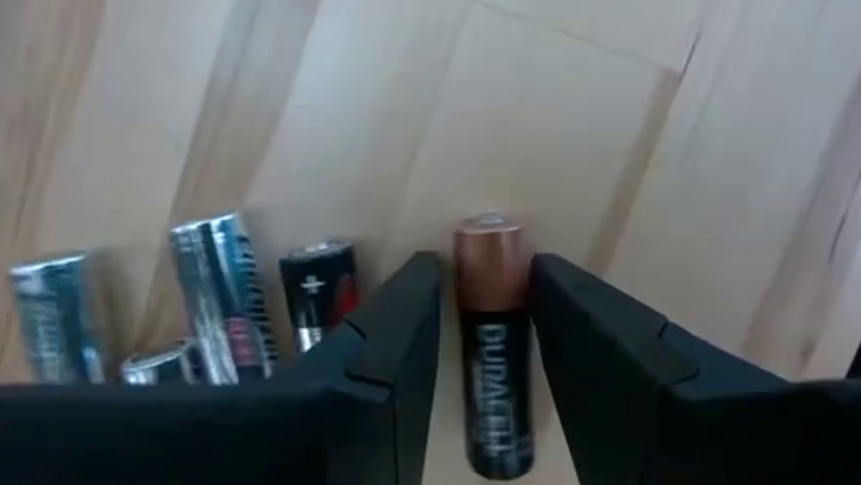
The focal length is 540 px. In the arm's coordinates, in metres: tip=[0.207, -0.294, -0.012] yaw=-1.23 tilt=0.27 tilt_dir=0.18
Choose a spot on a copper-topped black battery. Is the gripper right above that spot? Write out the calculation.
Copper-topped black battery: pixel (492, 335)
Spot straight below the gripper: (484, 284)
Error right in the picture ≈ -0.002 m
Error up in the picture ≈ -0.005 m
Picture right, in the arm's axes = (cos(yaw), sin(yaw)) = (cos(-1.23), sin(-1.23)) = (0.334, -0.942)
Picture up, in the arm's axes = (-sin(yaw), cos(yaw)) = (0.942, 0.334)
Move = error right × picture right + error up × picture up = -0.002 × (0.334, -0.942) + (-0.005) × (0.942, 0.334) = (-0.005, 0.000) m
New position = tip + move = (0.207, -0.294) + (-0.005, 0.000) = (0.202, -0.294) m
Distance to move = √((-0.005)² + 0.000²) = 0.005 m
Lined up (within 0.02 m)? 0.005 < 0.02, so yes
